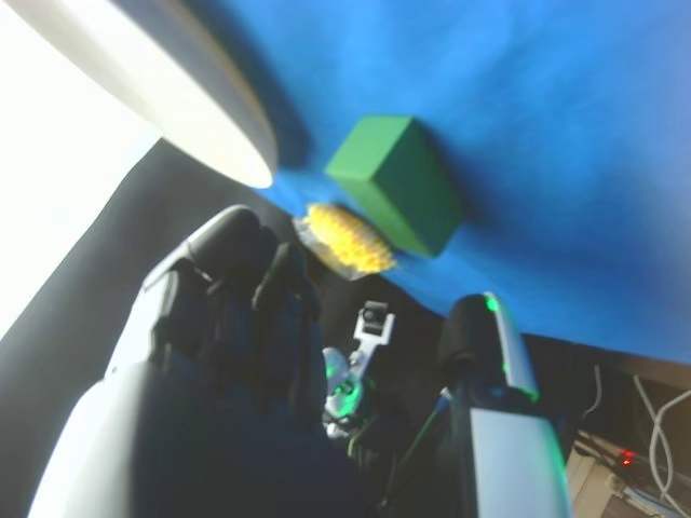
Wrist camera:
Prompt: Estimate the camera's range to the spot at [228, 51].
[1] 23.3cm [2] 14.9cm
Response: 2

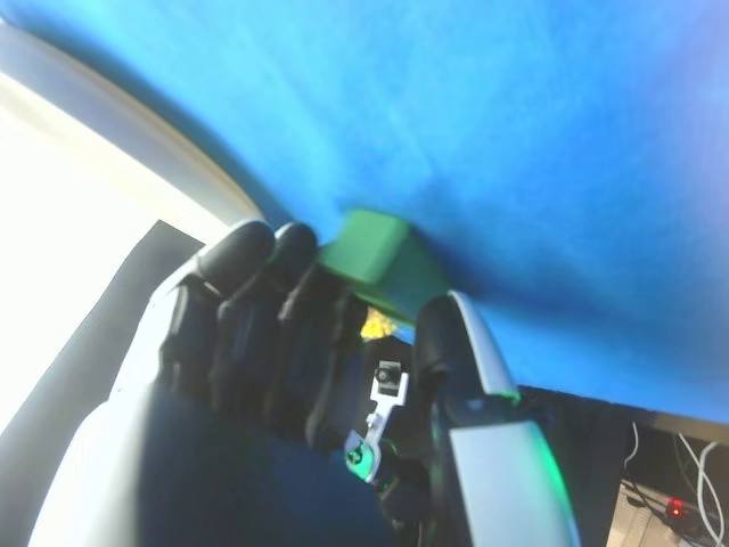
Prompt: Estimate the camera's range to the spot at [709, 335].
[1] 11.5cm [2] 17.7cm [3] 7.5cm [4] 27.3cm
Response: 1

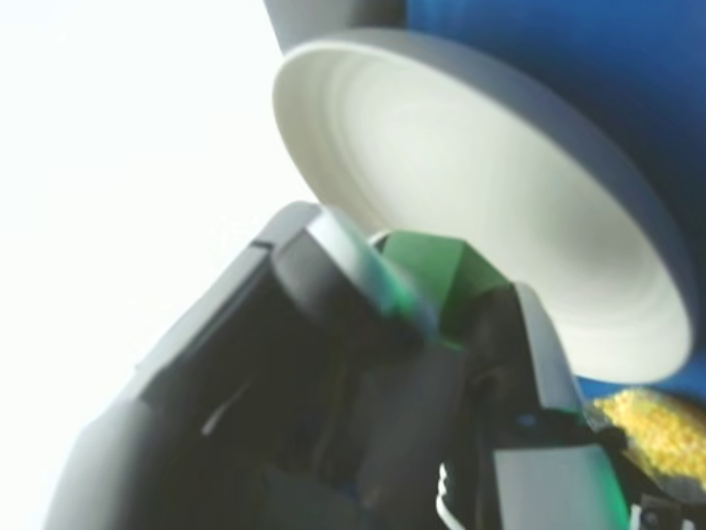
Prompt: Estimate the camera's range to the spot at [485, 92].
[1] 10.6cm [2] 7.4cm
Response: 1

